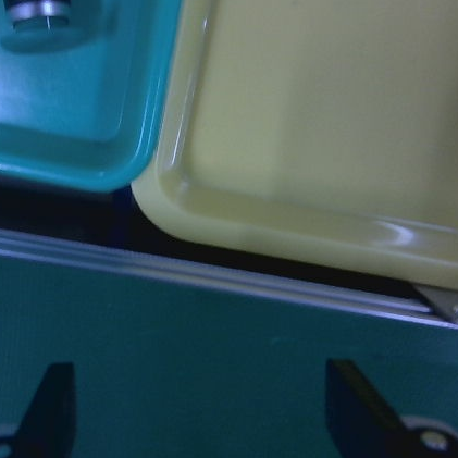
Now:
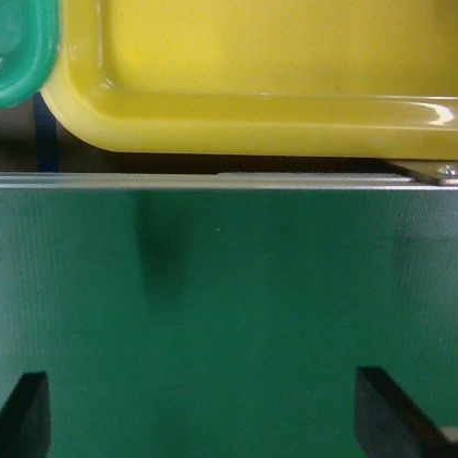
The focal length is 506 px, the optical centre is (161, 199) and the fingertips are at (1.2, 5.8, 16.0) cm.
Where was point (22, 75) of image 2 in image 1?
[121, 168]
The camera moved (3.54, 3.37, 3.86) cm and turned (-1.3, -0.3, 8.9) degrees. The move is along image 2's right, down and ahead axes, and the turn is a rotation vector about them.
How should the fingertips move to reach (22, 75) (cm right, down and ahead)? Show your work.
In image 1: (121, 168)
Lens distortion: small
With the camera's turn undone = (121, 168) rotated by (1.3, 0.3, -8.9) degrees = (118, 163)
Parallax in x = 118 − 22 = 96 px
Pixels from centre = 118 − 161 = -43 px
Depth = (focal length × move right − pixels from centre × move ahead) / parallax = (506 × 3.54 − (-43) × 3.86) / 96 = (1791.24 − (-165.98)) / 96 = 1957.22 / 96 = 20.4 cm
Right of the camera = (x − centre x) × depth / focal length = (22 − 161) × 20.4 / 506 = -5.6 cm
Down from the camera = (y − centre y) × depth / focal length = (75 − 199) × 20.4 / 506 = -5.0 cm
Offset = (right, down, depth) − fingertips = (-5.6, -5.0, 20.4) − (1.2, 5.8, 16.0) = (-6.8, -10.8, 4.4) cm
Between the fingers? no
